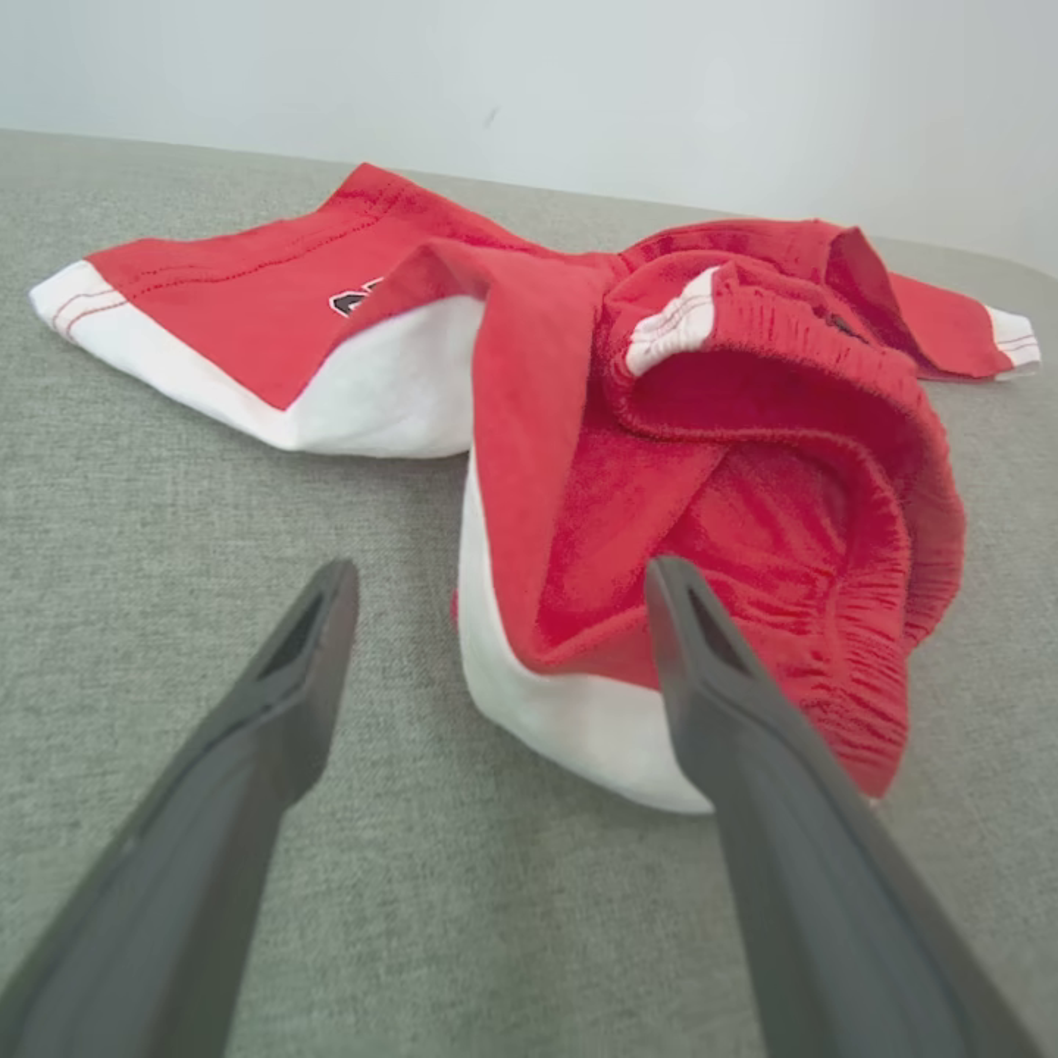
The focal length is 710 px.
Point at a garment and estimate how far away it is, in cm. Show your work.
Pixel: (666, 384)
Edge pixels: (54, 276), (955, 587)
Apparent size = sqrt((955 - 54)**2 + (587 - 276)**2) = 953 px
Real size ~ 26.2 cm
Distance = focal length * real size / apparent size = 710 * 26.2 / 953 = 19.5 cm
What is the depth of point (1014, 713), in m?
0.197
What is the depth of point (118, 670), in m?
0.144
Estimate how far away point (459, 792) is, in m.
0.148
